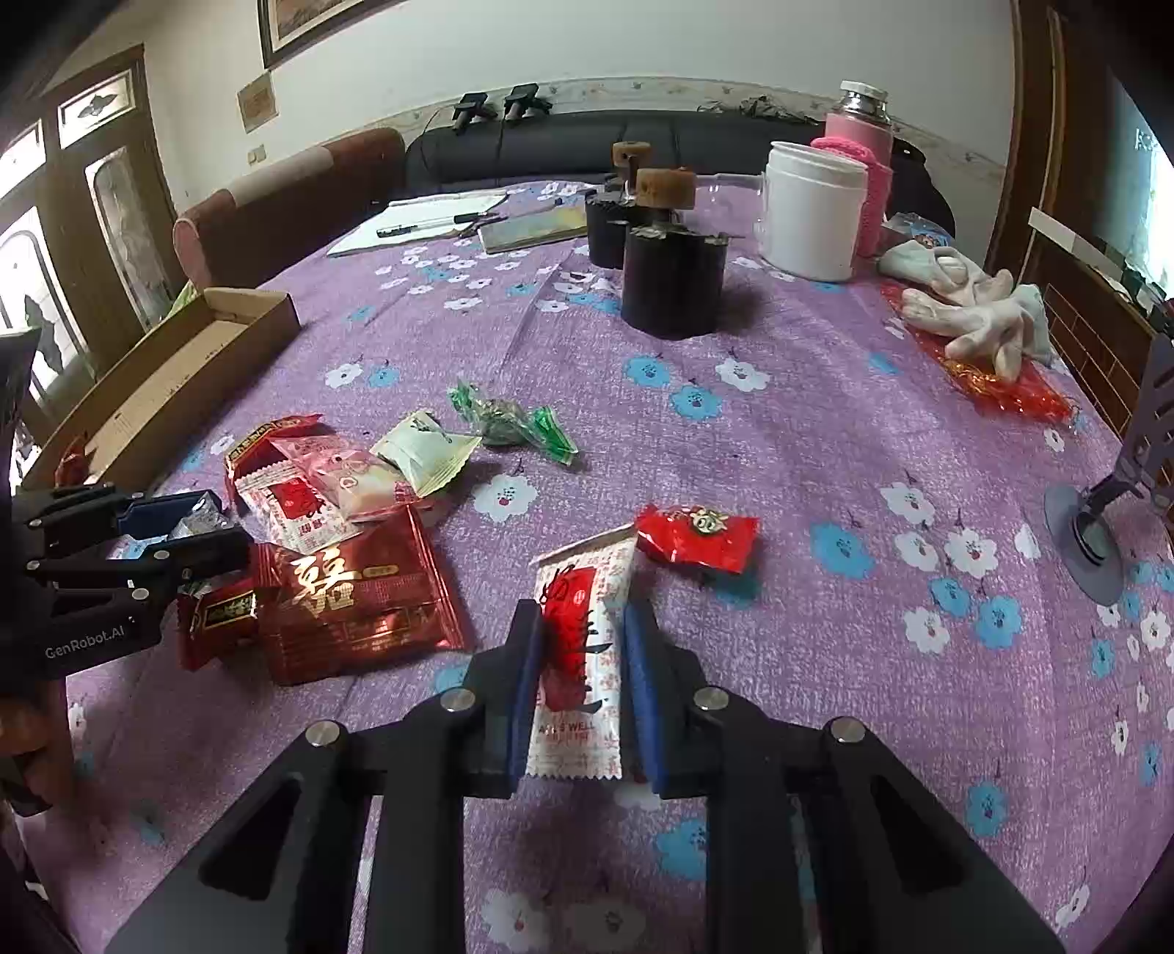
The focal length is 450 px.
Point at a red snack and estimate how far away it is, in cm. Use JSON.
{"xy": [682, 534], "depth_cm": 14.0}
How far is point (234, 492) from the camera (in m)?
0.17
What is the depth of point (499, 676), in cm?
8.4
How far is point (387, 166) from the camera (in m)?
1.30
